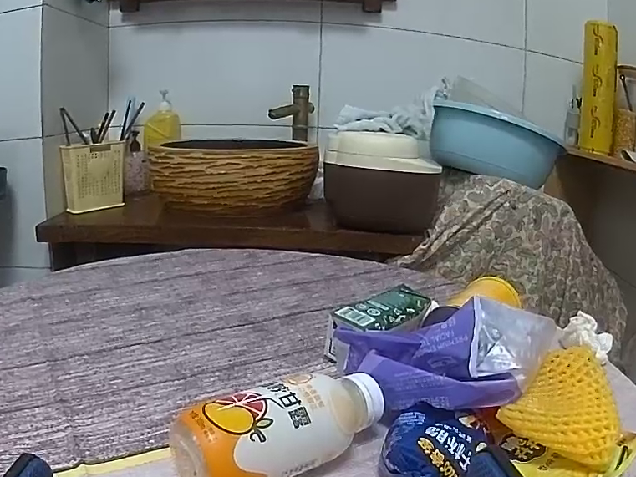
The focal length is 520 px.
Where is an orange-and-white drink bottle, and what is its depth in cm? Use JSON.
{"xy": [242, 443], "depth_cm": 27.2}
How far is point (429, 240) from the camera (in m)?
0.919
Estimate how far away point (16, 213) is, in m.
1.062
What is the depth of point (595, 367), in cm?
25.3
